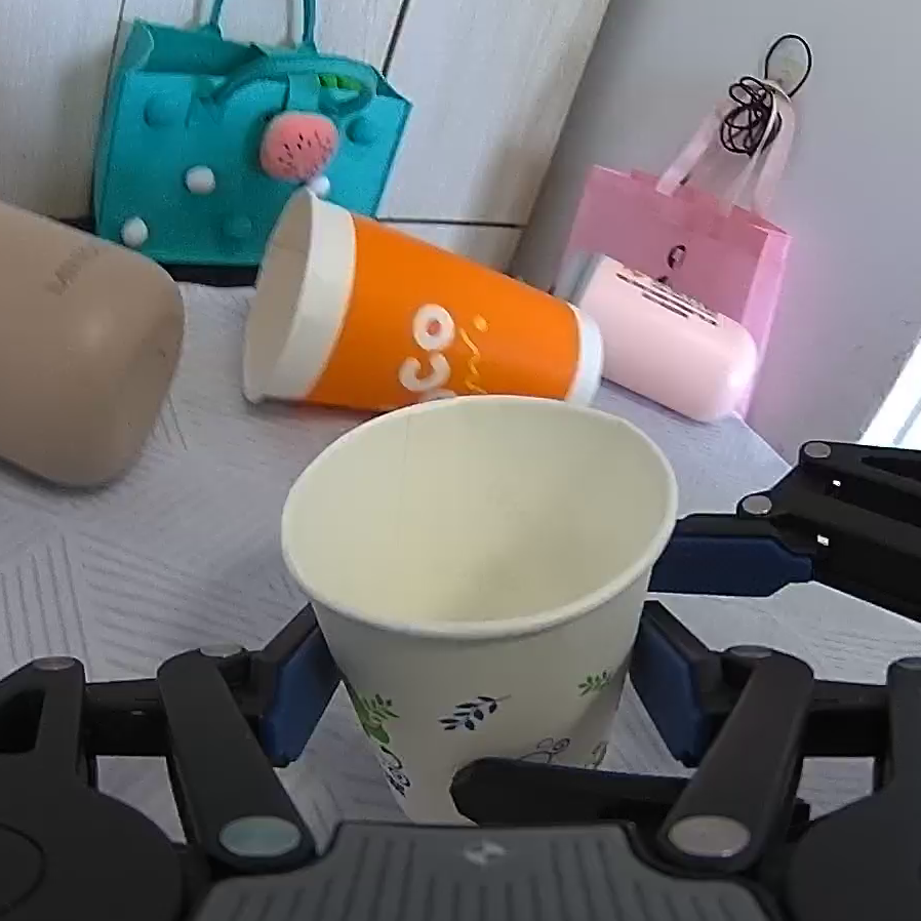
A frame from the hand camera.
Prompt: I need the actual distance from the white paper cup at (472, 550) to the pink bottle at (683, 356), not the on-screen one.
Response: 26.5 centimetres

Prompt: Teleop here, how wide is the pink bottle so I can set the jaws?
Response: 5.8 centimetres

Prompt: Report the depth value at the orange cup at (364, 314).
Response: 25.5 centimetres

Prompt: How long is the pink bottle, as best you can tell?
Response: 11.8 centimetres

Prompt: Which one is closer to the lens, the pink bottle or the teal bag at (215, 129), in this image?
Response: the pink bottle

